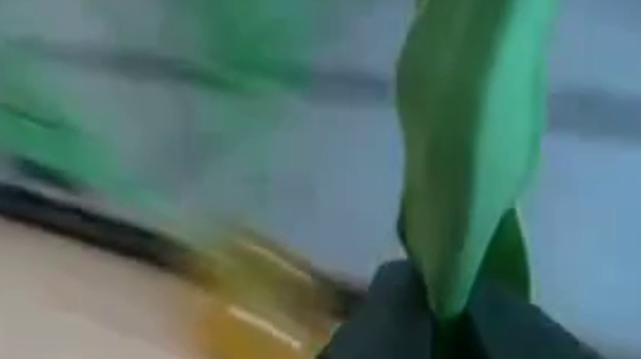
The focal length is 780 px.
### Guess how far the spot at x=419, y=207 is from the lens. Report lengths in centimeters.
I'd say 9.5 cm.

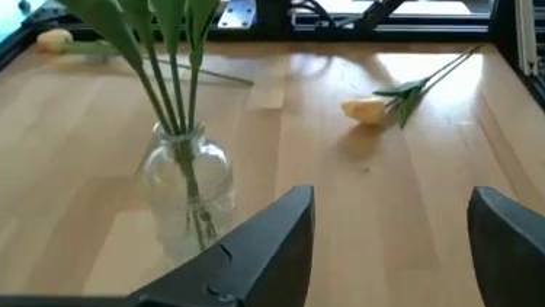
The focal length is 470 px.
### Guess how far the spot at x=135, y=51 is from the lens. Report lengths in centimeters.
I'd say 26.1 cm.

